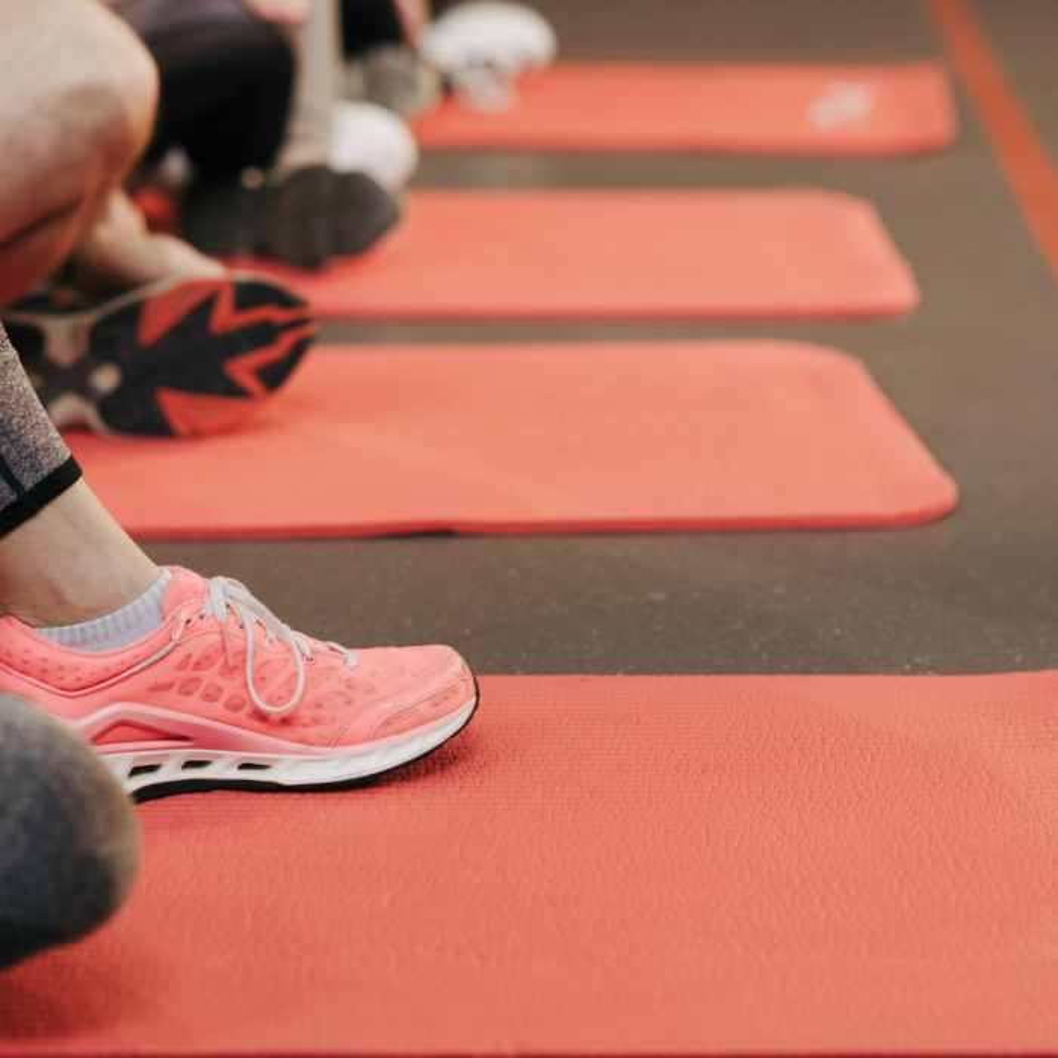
<question>Do you know how wide the dark athletic shoe at (290, 216) is? (Unit: cm) Digits only.</question>
<answer>10.0</answer>
<question>Width across the white sneaker at (372, 144), please. (Unit: cm) Digits only.</question>
<answer>9.4</answer>
<question>Not the pixel distance, the real one: how far is the white shoelace at (274, 629) from the white ankle sock at (115, 623)? (Unit: cm) Digits only.</question>
<answer>10.3</answer>
